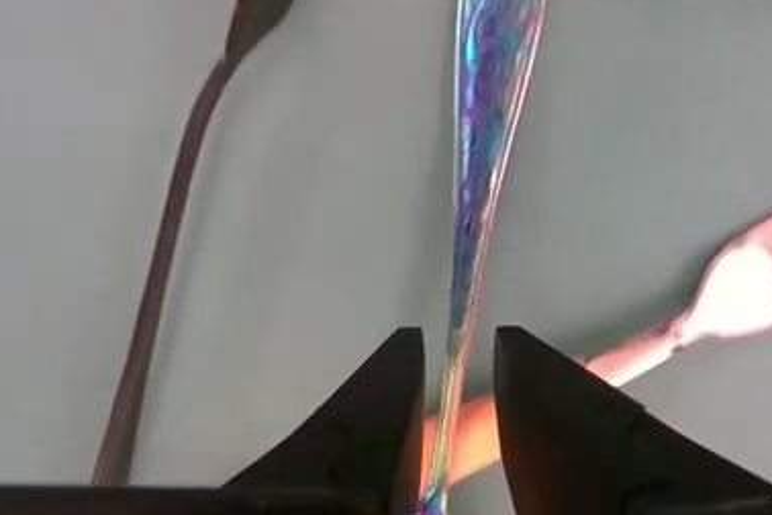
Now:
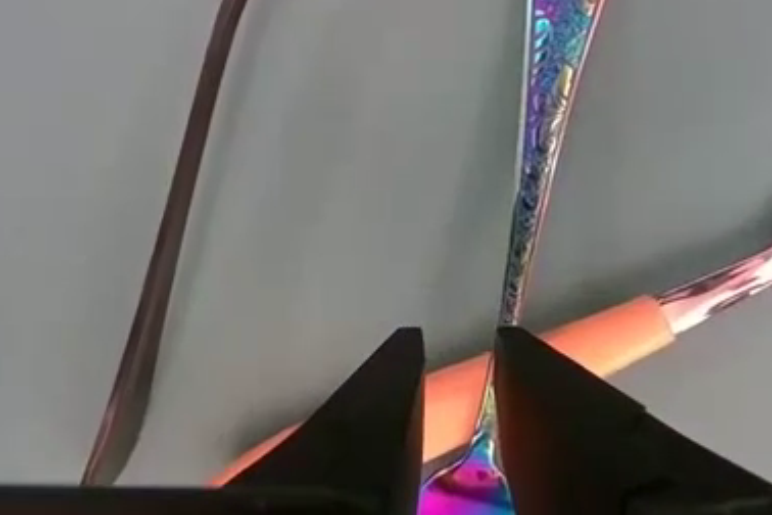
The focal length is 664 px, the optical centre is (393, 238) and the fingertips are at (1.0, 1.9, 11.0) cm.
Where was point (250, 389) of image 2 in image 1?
[225, 446]
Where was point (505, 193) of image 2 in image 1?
[443, 274]
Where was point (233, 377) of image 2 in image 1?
[210, 435]
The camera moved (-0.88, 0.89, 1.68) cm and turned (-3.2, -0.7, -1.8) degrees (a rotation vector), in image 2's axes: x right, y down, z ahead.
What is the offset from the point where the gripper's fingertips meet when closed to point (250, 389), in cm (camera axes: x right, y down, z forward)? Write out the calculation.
Same point in image 1: (225, 446)
Lens distortion: small
Without the rotation = (225, 446) rotated by (3.2, 0.7, 1.8) degrees = (230, 400)
Shift in x = 230 - 250 = -20 px
Pixels from centre = 230 - 393 = -163 px
Depth = (focal length · move right - pixels from centre · move ahead) / shift = (664 · (-0.88) - (-163) · 1.68) / (-20) = (-584.32 - (-273.84)) / (-20) = -310.48 / (-20) = 15.5 cm
Right of the camera = (x - centre x) · depth / focal length = (250 - 393) · 15.5 / 664 = -3.3 cm
Down from the camera = (y - centre y) · depth / focal length = (389 - 238) · 15.5 / 664 = 3.5 cm
From the fingertips = (right, down, depth) - fingertips = (-3.3, 3.5, 15.5) - (1.0, 1.9, 11.0) = (-4.3, 1.6, 4.5) cm
Between the fingers? no
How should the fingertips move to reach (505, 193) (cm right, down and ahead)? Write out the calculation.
Same point in image 1: (443, 274)
Lens distortion: small
Without the rotation = (443, 274) rotated by (3.2, 0.7, 1.8) degrees = (451, 239)
Shift in x = 451 - 505 = -54 px
Pixels from centre = 451 - 393 = 58 px
Depth = (focal length · move right - pixels from centre · move ahead) / shift = (664 · (-0.88) - 58 · 1.68) / (-54) = (-584.32 - 97.44) / (-54) = -681.76 / (-54) = 12.6 cm
Right of the camera = (x - centre x) · depth / focal length = (505 - 393) · 12.6 / 664 = 2.1 cm
Down from the camera = (y - centre y) · depth / focal length = (193 - 238) · 12.6 / 664 = -0.9 cm
From the fingertips = (right, down, depth) - fingertips = (2.1, -0.9, 12.6) - (1.0, 1.9, 11.0) = (1.1, -2.8, 1.6) cm
Between the fingers? no
